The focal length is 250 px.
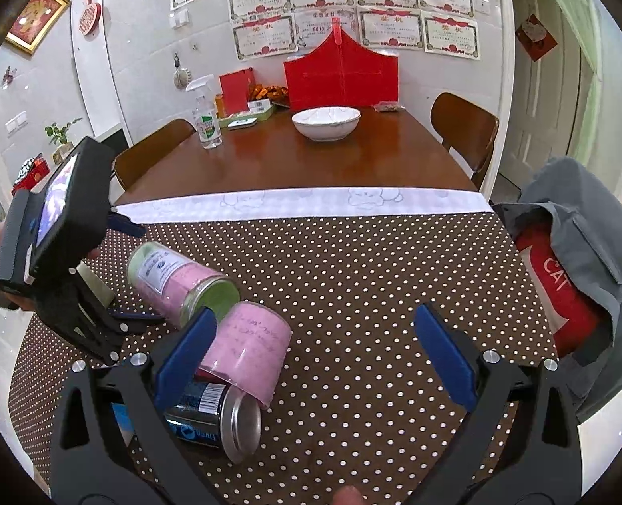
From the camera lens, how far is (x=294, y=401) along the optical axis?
0.572 ft

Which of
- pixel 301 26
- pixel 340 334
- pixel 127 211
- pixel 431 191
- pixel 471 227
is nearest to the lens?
pixel 340 334

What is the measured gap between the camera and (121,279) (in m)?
0.290

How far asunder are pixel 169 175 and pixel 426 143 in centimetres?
64.9

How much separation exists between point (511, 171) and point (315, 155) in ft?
7.091

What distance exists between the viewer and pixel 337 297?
0.798 feet

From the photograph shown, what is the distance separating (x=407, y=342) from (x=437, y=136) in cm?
110.2

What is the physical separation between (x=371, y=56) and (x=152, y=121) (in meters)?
1.209

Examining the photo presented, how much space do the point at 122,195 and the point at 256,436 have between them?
665mm

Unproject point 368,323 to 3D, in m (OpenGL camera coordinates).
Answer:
(0.053, -0.066, -0.217)

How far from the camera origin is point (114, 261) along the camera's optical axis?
322 mm

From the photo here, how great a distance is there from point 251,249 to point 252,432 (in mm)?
218

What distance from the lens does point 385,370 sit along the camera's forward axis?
7.19 inches

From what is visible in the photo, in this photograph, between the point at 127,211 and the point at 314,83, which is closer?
the point at 127,211

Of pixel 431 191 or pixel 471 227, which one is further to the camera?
pixel 431 191

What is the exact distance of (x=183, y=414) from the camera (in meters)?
0.113

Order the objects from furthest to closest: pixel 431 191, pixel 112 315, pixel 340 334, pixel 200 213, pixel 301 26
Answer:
pixel 301 26 → pixel 200 213 → pixel 431 191 → pixel 340 334 → pixel 112 315

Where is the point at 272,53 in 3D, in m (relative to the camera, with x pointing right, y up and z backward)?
(-0.173, 0.860, -0.805)

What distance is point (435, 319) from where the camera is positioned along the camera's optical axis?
3.70 inches

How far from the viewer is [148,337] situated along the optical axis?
0.224 m

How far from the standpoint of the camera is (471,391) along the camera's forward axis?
0.058 metres

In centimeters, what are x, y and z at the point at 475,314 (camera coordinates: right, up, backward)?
(16.3, -6.4, -20.1)

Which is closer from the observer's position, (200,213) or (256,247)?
(256,247)
